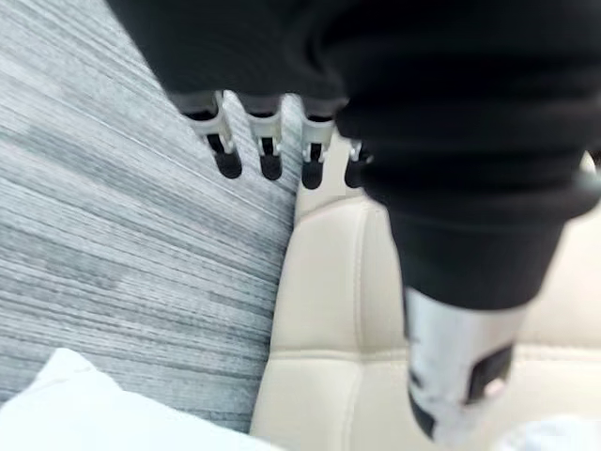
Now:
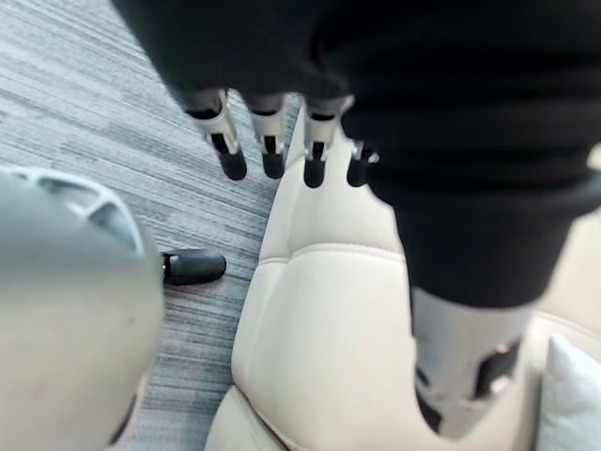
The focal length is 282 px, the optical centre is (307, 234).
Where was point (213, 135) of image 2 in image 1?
on the gripper
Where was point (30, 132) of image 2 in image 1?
out of view
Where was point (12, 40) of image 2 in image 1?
out of view
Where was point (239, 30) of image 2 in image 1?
on the gripper
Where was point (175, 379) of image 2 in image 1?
out of view
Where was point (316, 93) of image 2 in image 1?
on the gripper
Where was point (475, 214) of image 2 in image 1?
on the gripper
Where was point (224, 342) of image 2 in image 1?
out of view
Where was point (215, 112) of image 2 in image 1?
on the gripper
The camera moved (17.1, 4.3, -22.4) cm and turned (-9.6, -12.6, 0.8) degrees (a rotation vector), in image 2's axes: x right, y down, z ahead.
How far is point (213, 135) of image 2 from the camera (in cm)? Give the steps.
Match in image 1: it moves with the camera, so can't triangulate
Depth by eye ≈ 13.3 cm
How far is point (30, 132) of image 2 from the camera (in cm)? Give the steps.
Match in image 1: out of view, so can't triangulate
Depth by eye ≈ 50.7 cm
